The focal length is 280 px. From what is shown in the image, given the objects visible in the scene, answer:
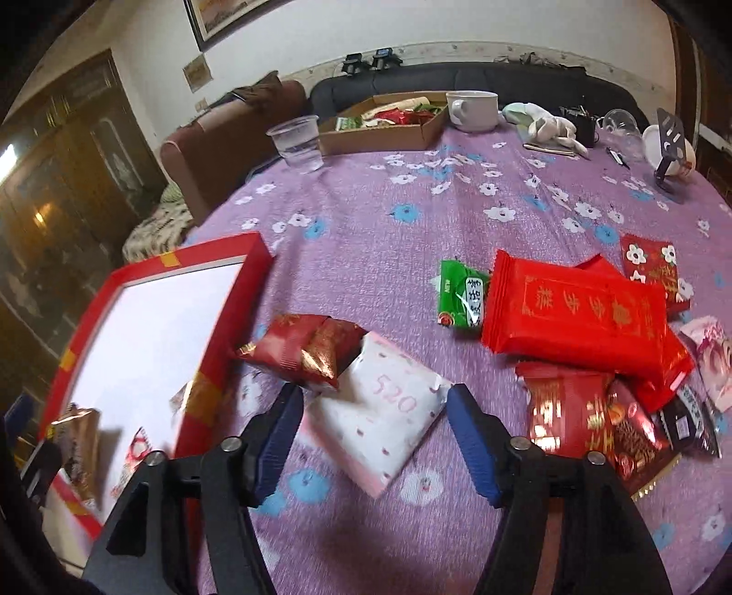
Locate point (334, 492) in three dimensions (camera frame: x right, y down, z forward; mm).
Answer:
(-18, 81, 110)

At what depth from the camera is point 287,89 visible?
1201mm

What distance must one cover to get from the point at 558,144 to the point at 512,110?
122 mm

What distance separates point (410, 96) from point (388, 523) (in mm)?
697

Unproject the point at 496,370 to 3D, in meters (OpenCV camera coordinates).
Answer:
(0.062, 0.028, 0.132)

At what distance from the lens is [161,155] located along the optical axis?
33.31 inches

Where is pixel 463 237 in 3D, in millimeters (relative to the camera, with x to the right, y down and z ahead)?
(67, -58, 195)

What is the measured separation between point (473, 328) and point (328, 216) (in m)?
0.177

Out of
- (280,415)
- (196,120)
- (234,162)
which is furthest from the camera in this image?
(234,162)

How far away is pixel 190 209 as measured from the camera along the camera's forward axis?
110.1 centimetres

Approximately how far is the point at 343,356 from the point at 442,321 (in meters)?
0.051

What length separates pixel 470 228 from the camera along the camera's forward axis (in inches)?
7.90

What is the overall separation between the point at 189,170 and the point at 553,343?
4.390ft

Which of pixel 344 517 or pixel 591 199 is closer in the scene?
pixel 344 517

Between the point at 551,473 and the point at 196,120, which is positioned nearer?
the point at 551,473

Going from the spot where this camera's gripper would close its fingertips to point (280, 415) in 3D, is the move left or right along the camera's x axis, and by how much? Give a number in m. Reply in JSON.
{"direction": "left", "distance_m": 0.033}

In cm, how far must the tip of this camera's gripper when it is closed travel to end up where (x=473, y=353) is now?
5.5

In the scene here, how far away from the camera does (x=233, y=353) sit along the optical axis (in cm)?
16.3

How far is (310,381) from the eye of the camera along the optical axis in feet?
0.374

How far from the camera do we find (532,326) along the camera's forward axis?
0.116m

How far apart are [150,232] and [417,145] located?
2.212m

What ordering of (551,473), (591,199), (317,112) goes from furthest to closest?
1. (317,112)
2. (591,199)
3. (551,473)

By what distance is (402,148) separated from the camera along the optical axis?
13.25 inches

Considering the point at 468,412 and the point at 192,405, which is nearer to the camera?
the point at 468,412

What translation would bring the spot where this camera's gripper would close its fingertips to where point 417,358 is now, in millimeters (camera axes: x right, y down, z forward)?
(22, -14, 17)

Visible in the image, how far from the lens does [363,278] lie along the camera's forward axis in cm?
19.2

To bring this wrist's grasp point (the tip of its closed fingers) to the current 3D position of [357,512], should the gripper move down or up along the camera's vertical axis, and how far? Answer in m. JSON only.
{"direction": "down", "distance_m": 0.051}
